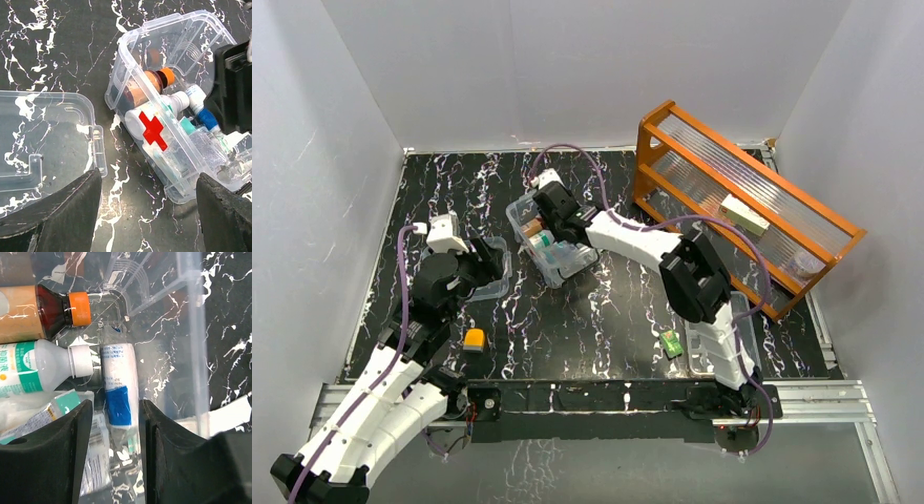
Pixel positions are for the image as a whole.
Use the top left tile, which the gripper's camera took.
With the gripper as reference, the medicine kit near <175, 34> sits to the right.
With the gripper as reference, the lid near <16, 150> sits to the left.
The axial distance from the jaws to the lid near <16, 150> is 4.8in.
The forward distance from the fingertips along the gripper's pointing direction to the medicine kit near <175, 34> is 10.4in.
